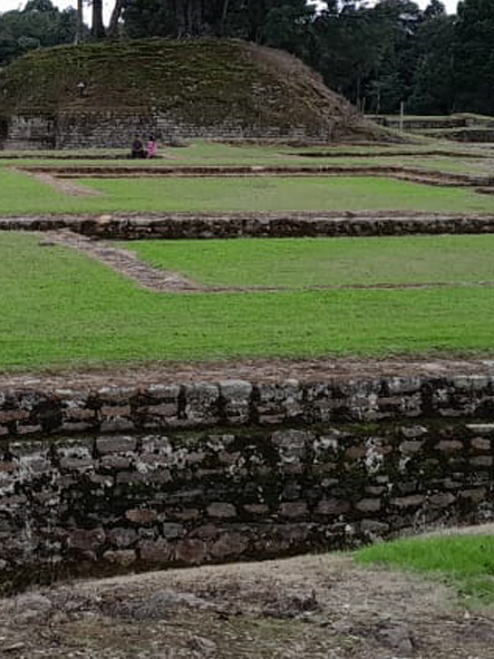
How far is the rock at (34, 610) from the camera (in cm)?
376.4
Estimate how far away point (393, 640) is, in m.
3.469
